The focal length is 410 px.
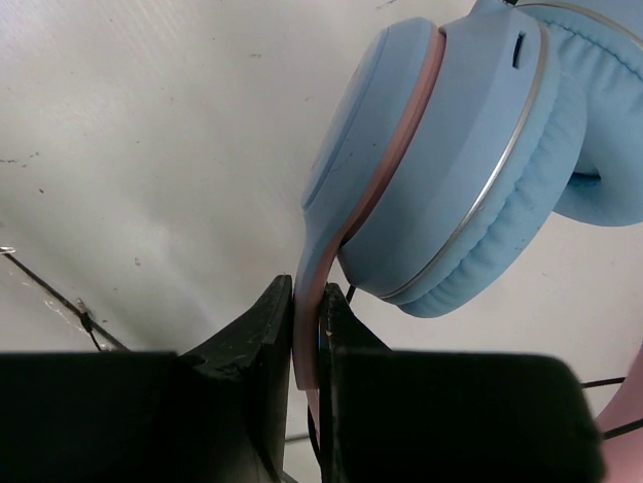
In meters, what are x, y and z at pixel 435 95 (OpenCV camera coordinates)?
(0.027, -0.035, 0.096)

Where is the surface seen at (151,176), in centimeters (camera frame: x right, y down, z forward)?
(-14.0, -5.3, 33.2)

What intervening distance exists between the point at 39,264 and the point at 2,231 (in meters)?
0.040

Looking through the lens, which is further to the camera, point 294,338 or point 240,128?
point 240,128

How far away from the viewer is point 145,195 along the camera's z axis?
33.9 centimetres

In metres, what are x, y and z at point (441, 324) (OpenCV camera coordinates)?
(0.144, 0.100, 0.483)

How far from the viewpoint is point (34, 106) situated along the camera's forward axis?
291 mm

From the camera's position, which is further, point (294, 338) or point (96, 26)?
point (96, 26)

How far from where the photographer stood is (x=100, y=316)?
400mm

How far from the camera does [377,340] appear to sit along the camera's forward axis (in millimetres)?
90

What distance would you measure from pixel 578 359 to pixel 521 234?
593mm

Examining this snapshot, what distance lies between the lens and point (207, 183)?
1.123 feet

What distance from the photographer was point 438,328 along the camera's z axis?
48.5 centimetres

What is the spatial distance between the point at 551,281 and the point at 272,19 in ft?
1.360

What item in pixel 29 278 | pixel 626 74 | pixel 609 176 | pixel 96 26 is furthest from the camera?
pixel 29 278

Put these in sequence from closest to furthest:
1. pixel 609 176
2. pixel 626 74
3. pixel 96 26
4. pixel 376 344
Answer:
1. pixel 376 344
2. pixel 626 74
3. pixel 609 176
4. pixel 96 26

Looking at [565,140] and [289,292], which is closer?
[565,140]

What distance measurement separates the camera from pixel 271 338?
0.305ft

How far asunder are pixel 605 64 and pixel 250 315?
0.389 ft

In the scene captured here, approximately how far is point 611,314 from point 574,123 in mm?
550

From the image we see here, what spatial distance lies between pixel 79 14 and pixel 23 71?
0.190 feet

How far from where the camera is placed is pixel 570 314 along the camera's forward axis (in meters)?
0.511

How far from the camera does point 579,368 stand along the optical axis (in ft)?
1.903
